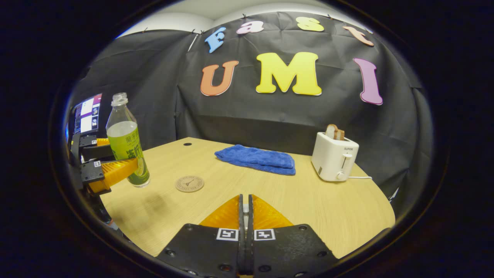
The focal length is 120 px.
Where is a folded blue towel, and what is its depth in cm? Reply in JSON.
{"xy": [256, 159], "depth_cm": 51.5}
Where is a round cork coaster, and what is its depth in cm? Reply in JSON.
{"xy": [189, 184], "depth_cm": 32.4}
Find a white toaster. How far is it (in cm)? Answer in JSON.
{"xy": [334, 160], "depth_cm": 33.3}
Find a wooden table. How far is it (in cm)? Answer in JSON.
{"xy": [308, 208], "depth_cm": 24.5}
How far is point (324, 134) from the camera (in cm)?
44.5
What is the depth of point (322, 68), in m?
0.43
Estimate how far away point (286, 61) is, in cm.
51.8
